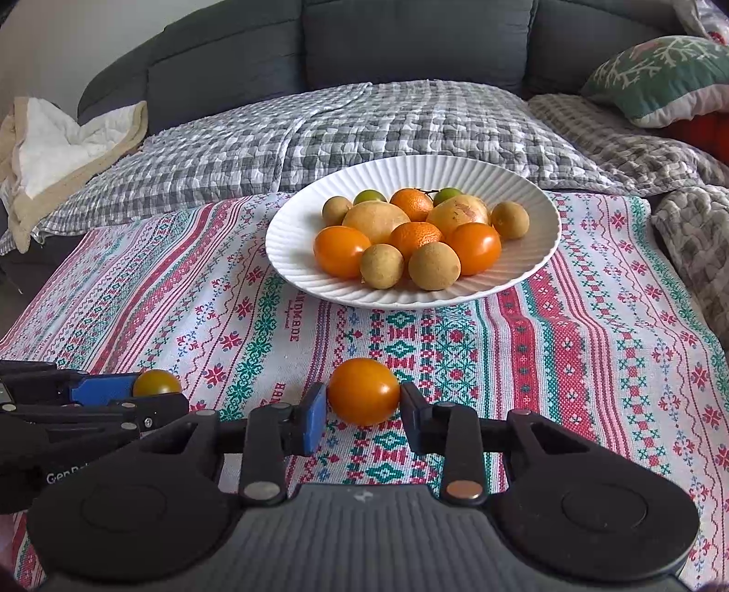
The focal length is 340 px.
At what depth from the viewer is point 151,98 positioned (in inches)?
33.23

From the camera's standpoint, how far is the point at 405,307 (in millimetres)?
165

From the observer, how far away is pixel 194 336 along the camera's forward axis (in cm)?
22.4

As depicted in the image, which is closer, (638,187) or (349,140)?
(638,187)

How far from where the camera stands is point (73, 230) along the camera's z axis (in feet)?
1.654

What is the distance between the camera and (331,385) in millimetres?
150

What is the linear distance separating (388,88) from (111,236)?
62.1cm

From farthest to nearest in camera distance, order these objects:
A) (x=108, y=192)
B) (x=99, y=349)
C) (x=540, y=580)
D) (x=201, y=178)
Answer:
(x=108, y=192)
(x=201, y=178)
(x=99, y=349)
(x=540, y=580)

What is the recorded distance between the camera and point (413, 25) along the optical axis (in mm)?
609

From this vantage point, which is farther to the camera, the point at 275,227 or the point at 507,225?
the point at 275,227

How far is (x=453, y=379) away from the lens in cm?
17.4

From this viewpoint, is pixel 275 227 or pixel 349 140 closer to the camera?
pixel 275 227

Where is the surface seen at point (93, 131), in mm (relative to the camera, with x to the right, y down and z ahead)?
(-997, -625, 862)

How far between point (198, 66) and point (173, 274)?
2.968 feet

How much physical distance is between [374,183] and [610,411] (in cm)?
26.6

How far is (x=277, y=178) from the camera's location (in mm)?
370

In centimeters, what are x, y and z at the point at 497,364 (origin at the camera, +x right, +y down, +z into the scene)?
(7.2, 3.6, 17.4)

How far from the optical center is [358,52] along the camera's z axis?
0.681m

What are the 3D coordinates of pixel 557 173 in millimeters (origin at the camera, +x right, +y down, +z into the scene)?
(187, -121, 281)

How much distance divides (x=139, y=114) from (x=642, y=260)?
1.300m

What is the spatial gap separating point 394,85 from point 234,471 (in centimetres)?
77.3

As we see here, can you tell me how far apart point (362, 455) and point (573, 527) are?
0.411 feet

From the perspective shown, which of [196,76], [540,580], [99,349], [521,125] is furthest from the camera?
[196,76]
